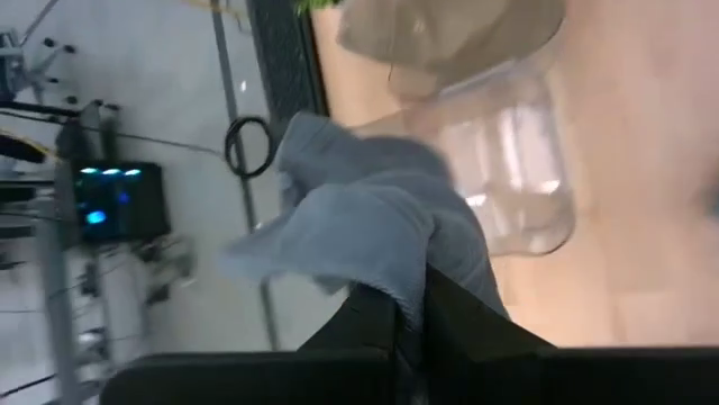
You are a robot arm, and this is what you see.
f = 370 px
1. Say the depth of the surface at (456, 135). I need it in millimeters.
Depth: 453 mm.
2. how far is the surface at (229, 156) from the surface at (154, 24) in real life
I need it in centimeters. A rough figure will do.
I'd say 140 cm.
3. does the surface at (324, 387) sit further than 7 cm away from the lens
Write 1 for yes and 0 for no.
0
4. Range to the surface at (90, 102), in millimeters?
2530 mm from the camera.
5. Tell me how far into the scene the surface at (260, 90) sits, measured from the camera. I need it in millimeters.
That's 1820 mm.
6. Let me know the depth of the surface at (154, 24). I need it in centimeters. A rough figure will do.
About 230 cm from the camera.
